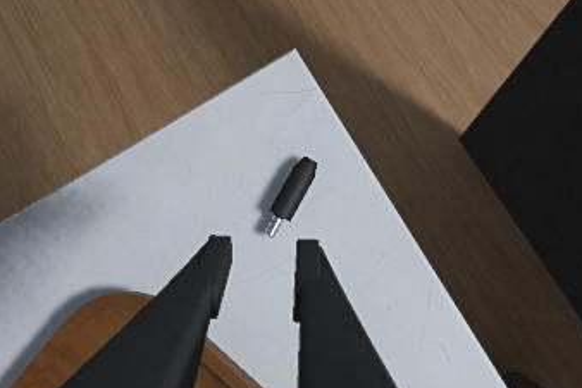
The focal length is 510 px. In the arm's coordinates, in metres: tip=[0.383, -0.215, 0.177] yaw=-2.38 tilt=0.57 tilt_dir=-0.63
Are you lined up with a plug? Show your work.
Plug: pixel (291, 194)
Going straight down, the gripper lands at: (306, 255)
Error right in the picture ≈ -0.006 m
Error up in the picture ≈ 0.028 m
Picture right, in the arm's axes = (cos(yaw), sin(yaw)) = (cos(-2.38), sin(-2.38)) = (-0.724, -0.690)
Picture up, in the arm's axes = (-sin(yaw), cos(yaw)) = (0.690, -0.724)
Move = error right × picture right + error up × picture up = -0.006 × (-0.724, -0.690) + 0.028 × (0.690, -0.724) = (0.024, -0.016) m
New position = tip + move = (0.383, -0.215) + (0.024, -0.016) = (0.407, -0.231) m
Length of the move = √(0.024² + (-0.016)²) = 0.029 m
Lined up (within 0.02 m)? 0.029 ≥ 0.02, so no
